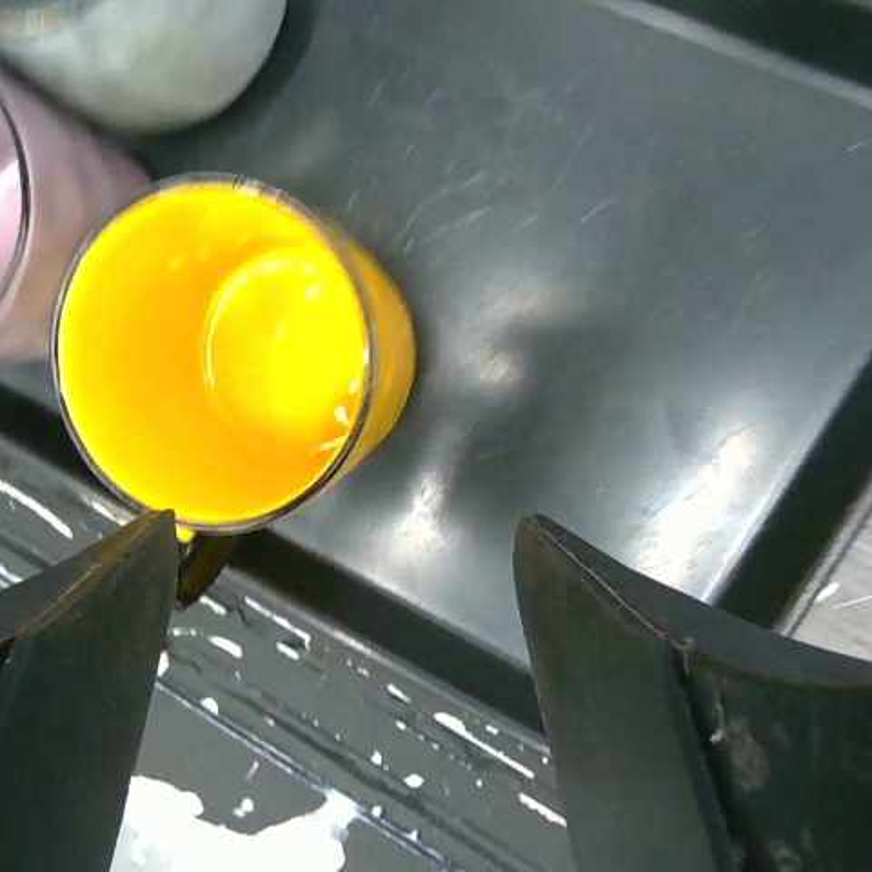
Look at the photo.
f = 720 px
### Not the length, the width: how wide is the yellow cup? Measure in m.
approximately 0.087 m

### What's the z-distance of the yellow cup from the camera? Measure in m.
approximately 0.257 m

